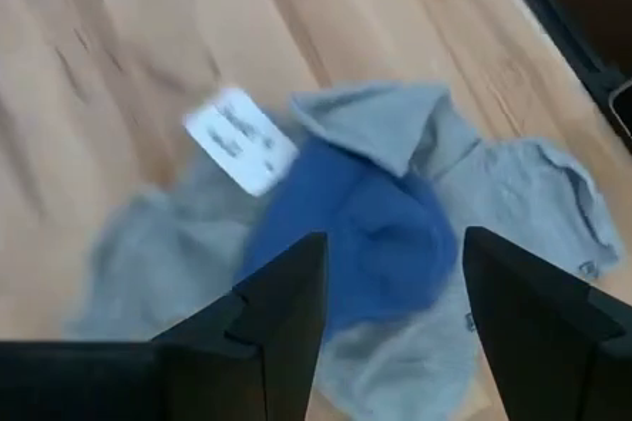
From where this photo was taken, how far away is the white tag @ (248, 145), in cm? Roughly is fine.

22 cm

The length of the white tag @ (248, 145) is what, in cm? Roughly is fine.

5 cm

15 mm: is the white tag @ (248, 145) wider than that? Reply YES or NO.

YES

